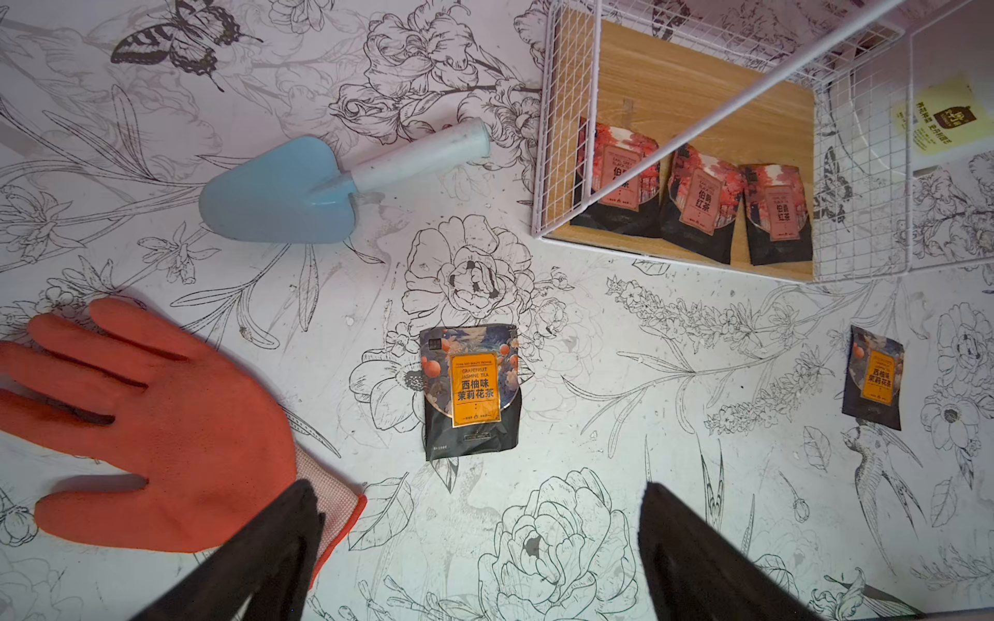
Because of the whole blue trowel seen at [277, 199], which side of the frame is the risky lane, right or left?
Left.
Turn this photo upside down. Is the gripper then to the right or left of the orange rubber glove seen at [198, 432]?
Left.
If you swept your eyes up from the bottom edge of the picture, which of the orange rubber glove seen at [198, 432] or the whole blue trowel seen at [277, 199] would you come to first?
The orange rubber glove.
